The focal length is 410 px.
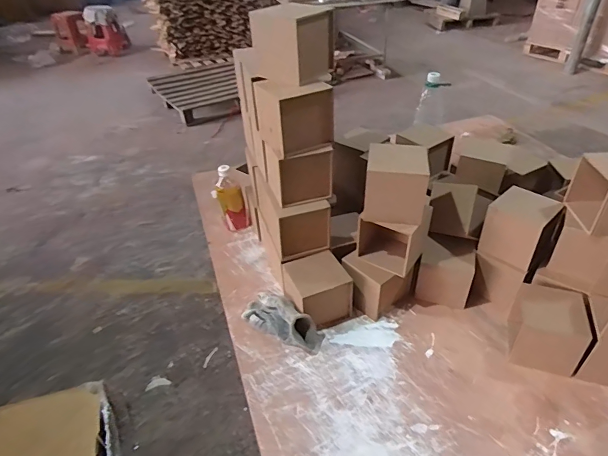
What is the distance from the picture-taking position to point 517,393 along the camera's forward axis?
713 mm

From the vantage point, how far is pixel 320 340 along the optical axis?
820 mm

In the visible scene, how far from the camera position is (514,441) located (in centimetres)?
64.8

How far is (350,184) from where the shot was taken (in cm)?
122.2

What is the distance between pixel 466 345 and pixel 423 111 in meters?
0.690

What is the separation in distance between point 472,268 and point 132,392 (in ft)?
4.412

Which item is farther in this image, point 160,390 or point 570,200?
point 160,390

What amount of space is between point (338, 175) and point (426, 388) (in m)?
0.650

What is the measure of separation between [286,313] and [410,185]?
0.344m

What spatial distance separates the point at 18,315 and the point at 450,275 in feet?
6.718

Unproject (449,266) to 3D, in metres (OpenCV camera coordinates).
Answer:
(0.303, 0.081, 0.844)

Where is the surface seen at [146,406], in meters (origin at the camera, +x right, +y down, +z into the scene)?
(-0.568, 0.647, 1.511)

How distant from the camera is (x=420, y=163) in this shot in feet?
2.364

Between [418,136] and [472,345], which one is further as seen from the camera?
[418,136]

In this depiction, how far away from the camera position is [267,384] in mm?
755

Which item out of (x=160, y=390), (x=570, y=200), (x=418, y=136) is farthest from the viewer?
(x=160, y=390)

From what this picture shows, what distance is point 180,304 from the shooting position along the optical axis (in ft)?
6.143

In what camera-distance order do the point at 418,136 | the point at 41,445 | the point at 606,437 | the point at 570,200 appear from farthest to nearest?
the point at 41,445 > the point at 418,136 > the point at 570,200 > the point at 606,437

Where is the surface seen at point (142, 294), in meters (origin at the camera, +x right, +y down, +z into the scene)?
(-0.753, 0.312, 1.957)

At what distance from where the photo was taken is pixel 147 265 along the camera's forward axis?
2.190 m

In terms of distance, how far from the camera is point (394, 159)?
731 mm

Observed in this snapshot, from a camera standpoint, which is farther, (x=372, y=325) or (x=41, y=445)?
(x=41, y=445)

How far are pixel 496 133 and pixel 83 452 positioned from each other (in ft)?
5.629
